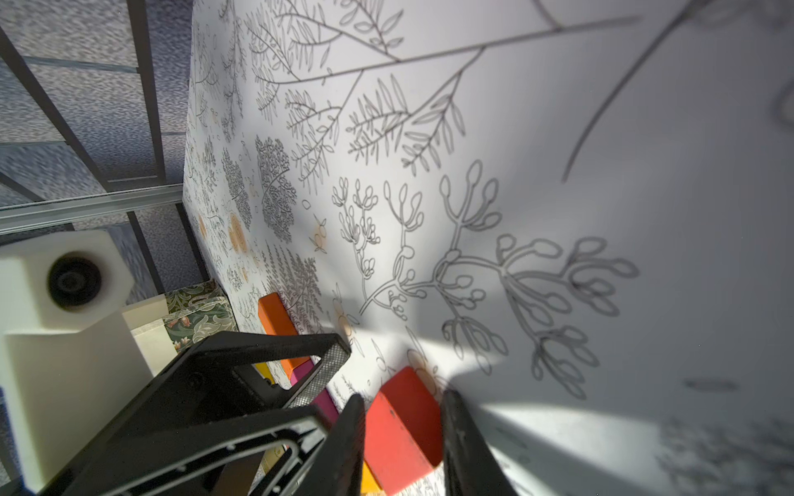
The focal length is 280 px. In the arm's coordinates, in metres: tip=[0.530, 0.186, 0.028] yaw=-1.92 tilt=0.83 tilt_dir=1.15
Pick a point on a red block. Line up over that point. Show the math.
Red block: at (402, 425)
Where the gripper would land: (409, 402)
Offset right in the image ≈ 0.001 m
Offset up in the image ≈ -0.007 m
Image right, in the arm's axes = (cos(yaw), sin(yaw)) = (cos(-1.92), sin(-1.92)) = (-0.342, -0.940)
Image up, in the arm's axes = (-sin(yaw), cos(yaw)) = (0.940, -0.342)
Move = offset right * image right + offset up * image up = 0.001 * (-0.342, -0.940) + (-0.007) * (0.940, -0.342) = (-0.007, 0.001) m
Target = tip + move = (0.530, 0.186) + (-0.007, 0.001) = (0.523, 0.187) m
Distance to move = sqrt((-0.007)^2 + 0.001^2) = 0.007 m
Already lined up (within 0.02 m)? 0.007 < 0.02, so yes
